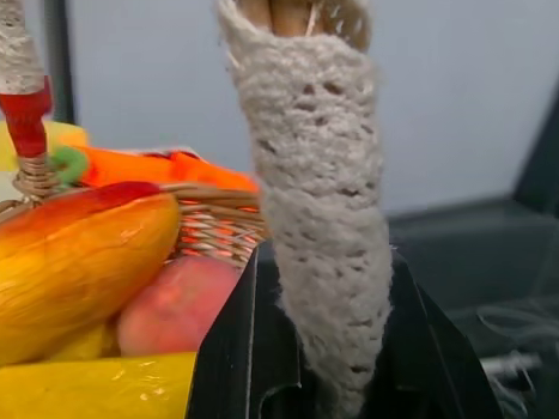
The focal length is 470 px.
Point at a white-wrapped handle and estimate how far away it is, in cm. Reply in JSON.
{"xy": [309, 181], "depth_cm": 5.5}
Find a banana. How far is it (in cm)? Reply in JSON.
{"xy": [70, 402], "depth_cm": 16.8}
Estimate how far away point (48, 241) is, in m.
0.18
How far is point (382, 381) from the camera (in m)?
0.06
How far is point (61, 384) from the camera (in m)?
0.17
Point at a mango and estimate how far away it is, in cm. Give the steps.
Location: (35, 278)
Opposite edges: (6, 221), (69, 340)
Span in pixels = √((69 − 6)² + (340 − 221)²) = 135 px
Actual span ≈ 5.4 cm
Distance from the camera = focal length × actual span ÷ span in pixels = 470 × 5.4 ÷ 135 = 18.8 cm
